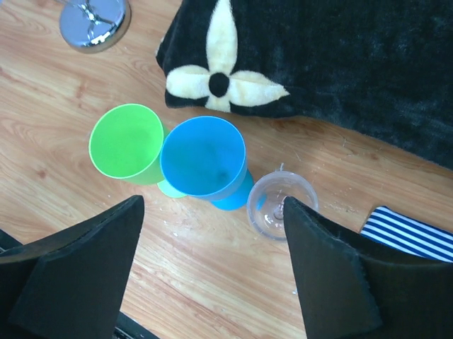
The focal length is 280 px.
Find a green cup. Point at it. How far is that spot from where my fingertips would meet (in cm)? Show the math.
Where the fingertips would meet: at (212, 203), depth: about 14.9 cm
Green cup: at (128, 137), depth: about 33.1 cm
Ahead = object depth - fingertip depth = 33.1 - 14.9 = 18.2 cm
Right of the fingertips: about -10.9 cm
Down from the fingertips: about -5.6 cm
Total distance = sqrt(ahead^2 + right^2 + down^2) = sqrt(18.2^2 + (-10.9)^2 + (-5.6)^2) = 21.9 cm
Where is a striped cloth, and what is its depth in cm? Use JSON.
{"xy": [387, 227], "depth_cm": 35.6}
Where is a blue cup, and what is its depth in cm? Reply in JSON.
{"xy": [203, 153], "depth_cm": 33.2}
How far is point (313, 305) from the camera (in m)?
0.102
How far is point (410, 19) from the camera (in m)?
0.216
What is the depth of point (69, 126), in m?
0.505
